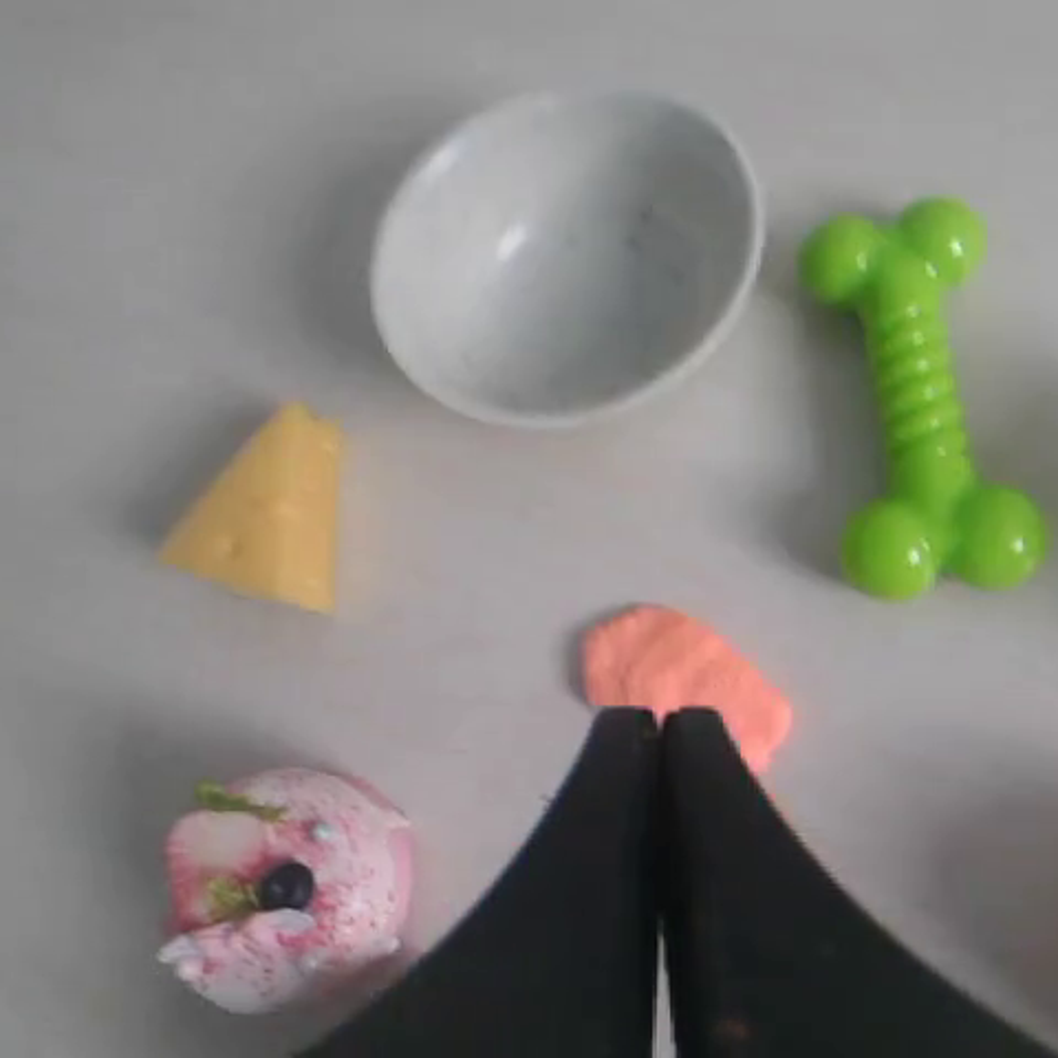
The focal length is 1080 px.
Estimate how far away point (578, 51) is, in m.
0.437
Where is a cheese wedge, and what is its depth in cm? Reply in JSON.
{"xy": [258, 534], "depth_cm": 35.1}
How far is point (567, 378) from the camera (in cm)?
37.2
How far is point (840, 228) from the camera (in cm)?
34.8
